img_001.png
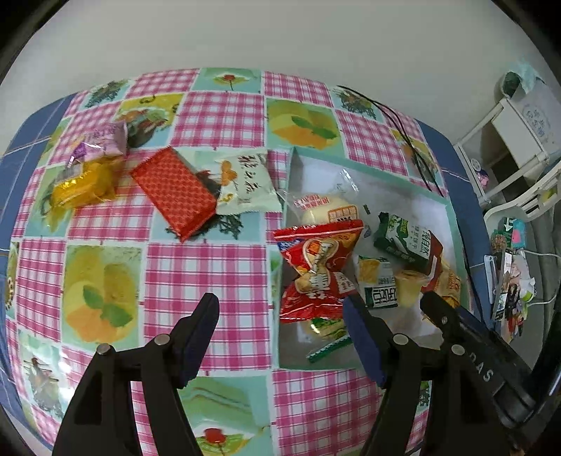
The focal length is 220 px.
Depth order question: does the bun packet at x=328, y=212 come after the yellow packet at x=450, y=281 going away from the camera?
No.
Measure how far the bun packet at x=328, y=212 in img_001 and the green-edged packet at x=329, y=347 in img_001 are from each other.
12.4cm.
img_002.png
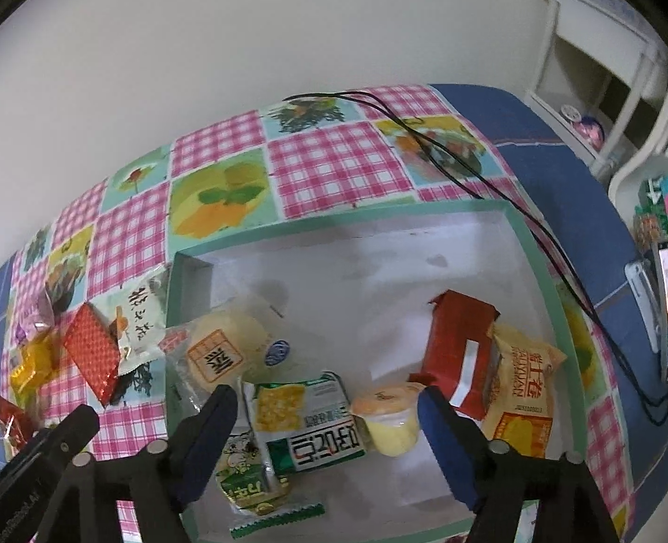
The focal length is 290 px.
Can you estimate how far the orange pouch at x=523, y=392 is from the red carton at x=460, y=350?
5.0cm.
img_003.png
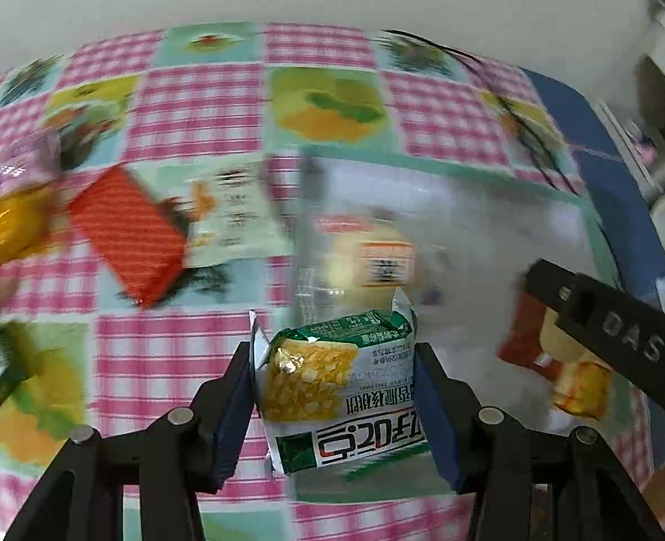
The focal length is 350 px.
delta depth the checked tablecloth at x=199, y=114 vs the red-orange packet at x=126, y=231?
5.2cm.
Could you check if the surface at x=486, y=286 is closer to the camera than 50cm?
Yes.
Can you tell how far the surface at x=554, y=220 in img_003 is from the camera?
29.0cm.
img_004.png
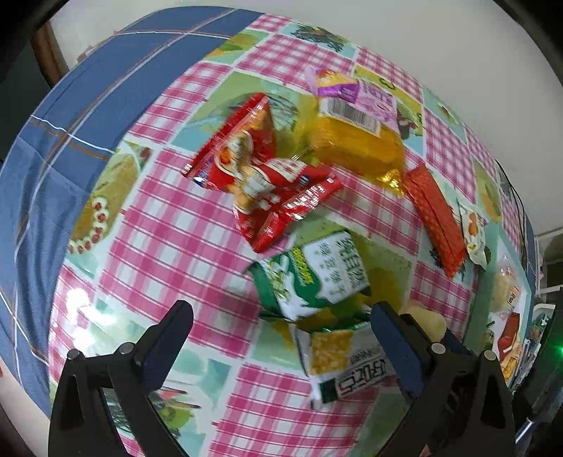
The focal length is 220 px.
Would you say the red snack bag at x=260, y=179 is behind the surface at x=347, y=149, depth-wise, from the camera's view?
No.
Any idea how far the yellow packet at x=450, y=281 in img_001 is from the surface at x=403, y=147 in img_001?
25.5cm.
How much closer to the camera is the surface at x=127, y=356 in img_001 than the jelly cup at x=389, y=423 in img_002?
7.2cm.
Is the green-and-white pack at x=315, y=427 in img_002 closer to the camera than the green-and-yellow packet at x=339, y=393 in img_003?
No.
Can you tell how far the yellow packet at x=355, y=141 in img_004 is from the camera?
14.0cm.
